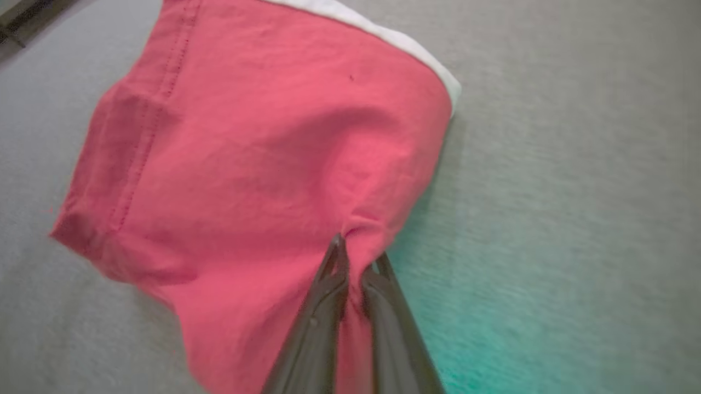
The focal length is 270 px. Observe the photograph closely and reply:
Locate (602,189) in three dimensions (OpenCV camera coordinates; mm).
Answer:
(114, -13, 118)

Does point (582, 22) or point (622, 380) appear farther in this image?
point (582, 22)

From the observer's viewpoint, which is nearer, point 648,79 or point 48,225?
point 648,79

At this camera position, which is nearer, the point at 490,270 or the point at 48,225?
the point at 490,270

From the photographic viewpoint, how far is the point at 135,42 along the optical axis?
0.883 feet

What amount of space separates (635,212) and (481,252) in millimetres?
70

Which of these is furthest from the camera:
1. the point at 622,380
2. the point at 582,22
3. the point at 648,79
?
the point at 582,22

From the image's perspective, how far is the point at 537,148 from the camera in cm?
13.2

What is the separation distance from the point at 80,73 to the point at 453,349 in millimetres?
423

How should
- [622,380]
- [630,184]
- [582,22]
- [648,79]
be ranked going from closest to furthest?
[622,380] → [630,184] → [648,79] → [582,22]

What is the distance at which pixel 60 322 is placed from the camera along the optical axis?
151 millimetres

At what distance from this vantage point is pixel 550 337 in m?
0.100

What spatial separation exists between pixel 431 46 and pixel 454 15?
0.046 meters

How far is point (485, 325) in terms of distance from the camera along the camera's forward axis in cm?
10.5

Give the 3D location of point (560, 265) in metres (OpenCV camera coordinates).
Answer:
(0.086, 0.019, 0.109)

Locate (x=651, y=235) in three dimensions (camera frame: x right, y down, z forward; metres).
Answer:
(0.126, 0.007, 0.107)

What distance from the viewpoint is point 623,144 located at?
0.414ft

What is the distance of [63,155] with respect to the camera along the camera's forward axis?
210mm

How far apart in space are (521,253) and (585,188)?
0.045 m

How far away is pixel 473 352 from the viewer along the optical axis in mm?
103

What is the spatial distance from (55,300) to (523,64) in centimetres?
32.2

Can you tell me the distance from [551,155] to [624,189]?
1.32 inches

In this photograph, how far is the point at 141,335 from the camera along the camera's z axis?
5.34 inches
